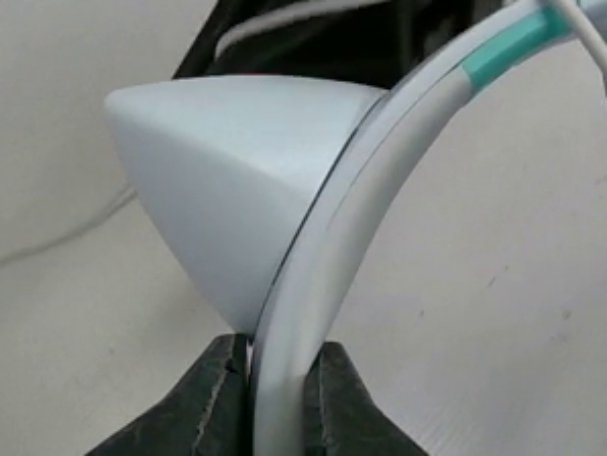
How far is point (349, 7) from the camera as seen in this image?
0.214 metres

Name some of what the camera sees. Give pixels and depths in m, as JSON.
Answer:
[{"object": "headband", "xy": [347, 210], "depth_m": 0.127}]

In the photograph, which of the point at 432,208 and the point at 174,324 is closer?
the point at 174,324

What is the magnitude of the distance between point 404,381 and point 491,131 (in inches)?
7.54

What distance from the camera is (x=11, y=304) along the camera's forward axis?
17.70 inches

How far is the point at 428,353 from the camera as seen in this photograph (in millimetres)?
491

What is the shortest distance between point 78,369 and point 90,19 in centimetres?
22.9

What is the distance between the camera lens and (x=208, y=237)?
0.451ft

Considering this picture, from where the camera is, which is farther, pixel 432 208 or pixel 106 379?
pixel 432 208

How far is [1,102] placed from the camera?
49.1 cm

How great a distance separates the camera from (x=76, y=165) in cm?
48.7

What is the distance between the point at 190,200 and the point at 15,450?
33.8 cm

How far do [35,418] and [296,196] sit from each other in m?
0.351

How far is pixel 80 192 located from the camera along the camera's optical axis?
0.482m

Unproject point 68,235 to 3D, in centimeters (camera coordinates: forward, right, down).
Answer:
(47.1, -13.8, 0.4)

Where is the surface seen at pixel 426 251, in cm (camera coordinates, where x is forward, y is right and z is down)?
(51.6, 8.0, 1.5)

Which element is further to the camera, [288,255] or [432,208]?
[432,208]

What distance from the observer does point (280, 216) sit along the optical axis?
0.426 ft
